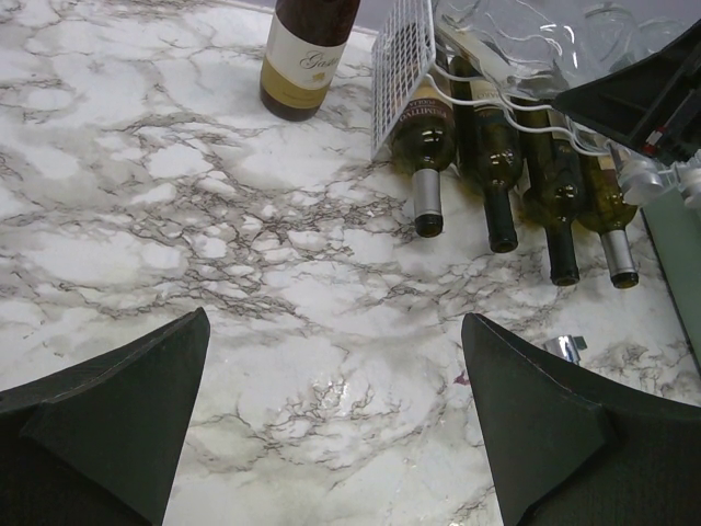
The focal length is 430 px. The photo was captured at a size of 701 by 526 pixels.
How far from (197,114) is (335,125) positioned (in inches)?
6.16

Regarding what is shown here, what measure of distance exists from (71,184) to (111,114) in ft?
0.290

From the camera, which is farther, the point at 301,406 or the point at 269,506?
the point at 301,406

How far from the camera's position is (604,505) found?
69 mm

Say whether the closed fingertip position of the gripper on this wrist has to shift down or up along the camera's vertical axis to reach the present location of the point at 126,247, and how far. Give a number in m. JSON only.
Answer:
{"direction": "up", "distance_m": 0.037}

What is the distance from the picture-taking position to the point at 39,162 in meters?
0.367

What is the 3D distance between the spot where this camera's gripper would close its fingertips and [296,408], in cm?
23.2

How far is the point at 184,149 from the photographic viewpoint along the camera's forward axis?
0.424 meters

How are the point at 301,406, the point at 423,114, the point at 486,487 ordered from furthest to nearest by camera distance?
1. the point at 423,114
2. the point at 486,487
3. the point at 301,406

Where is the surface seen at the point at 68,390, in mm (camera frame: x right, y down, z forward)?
(-55, 23, 81)

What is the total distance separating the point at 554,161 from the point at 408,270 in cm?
23.7

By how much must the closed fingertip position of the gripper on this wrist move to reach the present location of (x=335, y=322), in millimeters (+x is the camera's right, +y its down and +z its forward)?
(-11, 32, 253)

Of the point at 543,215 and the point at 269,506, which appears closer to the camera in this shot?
the point at 269,506

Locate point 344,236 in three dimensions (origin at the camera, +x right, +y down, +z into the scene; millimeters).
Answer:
(-10, -33, 448)

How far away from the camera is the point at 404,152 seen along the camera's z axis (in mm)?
466

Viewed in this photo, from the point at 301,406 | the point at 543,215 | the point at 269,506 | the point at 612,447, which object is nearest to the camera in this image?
the point at 612,447

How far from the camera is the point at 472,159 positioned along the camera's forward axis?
1.637 ft

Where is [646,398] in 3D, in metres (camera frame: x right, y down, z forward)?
(0.055, 0.024, 0.079)

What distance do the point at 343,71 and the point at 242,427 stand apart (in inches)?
17.72

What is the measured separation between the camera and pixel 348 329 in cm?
40.4

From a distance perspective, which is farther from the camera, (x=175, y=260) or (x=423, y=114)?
(x=423, y=114)

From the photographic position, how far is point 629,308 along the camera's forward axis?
0.562 metres

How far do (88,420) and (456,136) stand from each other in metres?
0.459

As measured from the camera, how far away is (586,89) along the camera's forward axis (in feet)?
1.115

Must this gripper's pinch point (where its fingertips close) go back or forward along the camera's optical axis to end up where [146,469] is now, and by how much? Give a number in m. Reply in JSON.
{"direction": "back", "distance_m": 0.044}

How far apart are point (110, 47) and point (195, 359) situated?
45.3 centimetres

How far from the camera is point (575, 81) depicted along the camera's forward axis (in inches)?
19.06
